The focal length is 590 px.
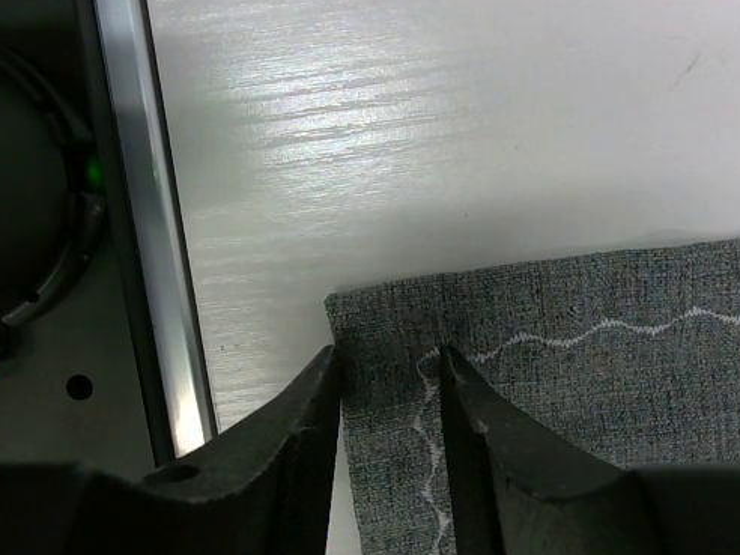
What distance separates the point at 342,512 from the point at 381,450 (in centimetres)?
2.1

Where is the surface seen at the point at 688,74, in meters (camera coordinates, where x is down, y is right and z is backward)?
(-0.052, 0.082, -0.147)

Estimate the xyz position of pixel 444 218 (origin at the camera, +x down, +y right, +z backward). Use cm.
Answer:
(-1.5, 1.9, -15.2)

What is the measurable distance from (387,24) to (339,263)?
0.202 feet

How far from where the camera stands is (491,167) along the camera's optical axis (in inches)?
5.93

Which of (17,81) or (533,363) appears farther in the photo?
(533,363)

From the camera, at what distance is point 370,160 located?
0.495 feet

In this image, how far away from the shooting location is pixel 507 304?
0.154 m

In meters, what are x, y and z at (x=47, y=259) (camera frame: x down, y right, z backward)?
(-0.004, -0.075, -0.139)

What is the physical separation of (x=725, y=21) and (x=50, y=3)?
16.6cm

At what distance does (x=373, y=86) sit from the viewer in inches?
5.85

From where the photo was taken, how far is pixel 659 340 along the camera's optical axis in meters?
0.155

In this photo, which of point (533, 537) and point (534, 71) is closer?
point (533, 537)

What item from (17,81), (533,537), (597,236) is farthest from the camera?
(597,236)

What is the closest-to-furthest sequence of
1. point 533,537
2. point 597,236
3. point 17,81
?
point 533,537 → point 17,81 → point 597,236

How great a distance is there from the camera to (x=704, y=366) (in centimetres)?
15.6

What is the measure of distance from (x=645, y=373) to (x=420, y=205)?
77 mm

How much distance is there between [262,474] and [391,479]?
9.5 centimetres

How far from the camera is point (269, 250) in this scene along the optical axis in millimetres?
154

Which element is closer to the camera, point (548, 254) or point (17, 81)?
point (17, 81)

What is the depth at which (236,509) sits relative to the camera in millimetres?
54

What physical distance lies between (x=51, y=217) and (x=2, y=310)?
0.026 meters

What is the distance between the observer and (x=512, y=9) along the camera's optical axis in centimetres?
14.6
